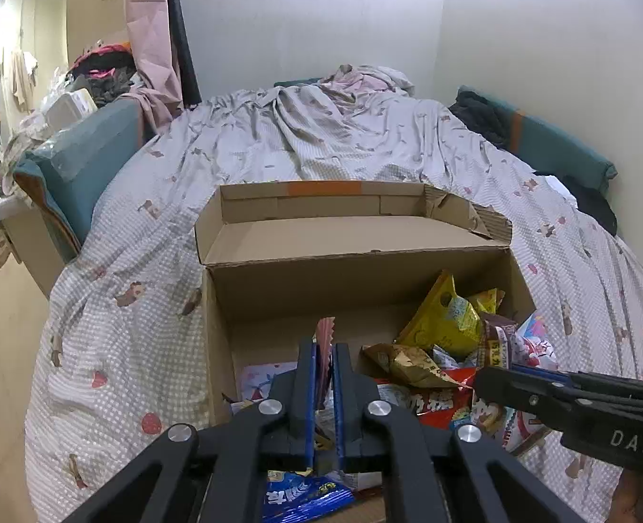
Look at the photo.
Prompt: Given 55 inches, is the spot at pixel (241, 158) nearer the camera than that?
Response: yes

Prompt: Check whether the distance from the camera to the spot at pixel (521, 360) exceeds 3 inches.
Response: yes

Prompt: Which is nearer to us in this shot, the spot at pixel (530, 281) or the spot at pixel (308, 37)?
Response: the spot at pixel (530, 281)

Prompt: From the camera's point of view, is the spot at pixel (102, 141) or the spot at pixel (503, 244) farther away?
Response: the spot at pixel (102, 141)

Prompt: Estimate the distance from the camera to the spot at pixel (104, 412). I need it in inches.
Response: 8.1 inches

